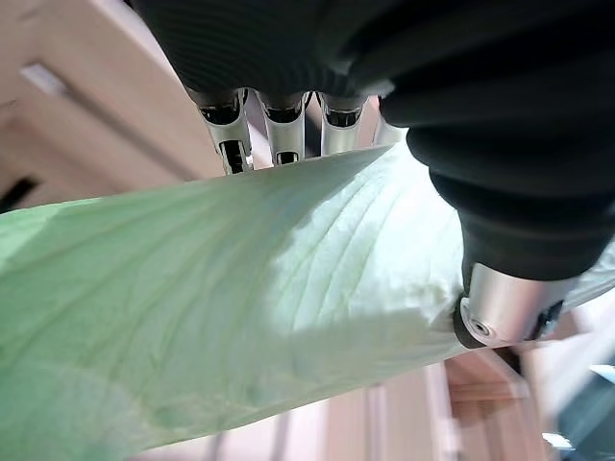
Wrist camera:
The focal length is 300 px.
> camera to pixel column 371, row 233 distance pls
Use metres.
about 0.117 m
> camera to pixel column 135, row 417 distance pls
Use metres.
about 0.088 m
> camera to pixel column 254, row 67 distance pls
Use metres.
about 0.070 m
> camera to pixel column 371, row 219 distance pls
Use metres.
about 0.119 m
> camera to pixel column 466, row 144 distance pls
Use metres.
about 0.057 m
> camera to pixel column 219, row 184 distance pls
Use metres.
about 0.118 m
